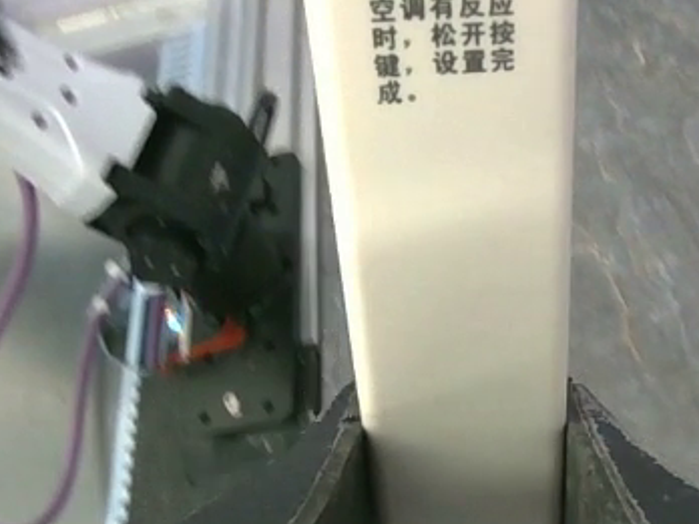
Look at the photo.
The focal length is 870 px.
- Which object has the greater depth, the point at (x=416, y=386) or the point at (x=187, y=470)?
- the point at (x=187, y=470)
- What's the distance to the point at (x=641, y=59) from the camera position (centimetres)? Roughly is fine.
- approx. 56 cm
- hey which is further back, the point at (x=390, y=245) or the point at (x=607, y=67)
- the point at (x=607, y=67)
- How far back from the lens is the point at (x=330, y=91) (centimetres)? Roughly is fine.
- approx. 10 cm
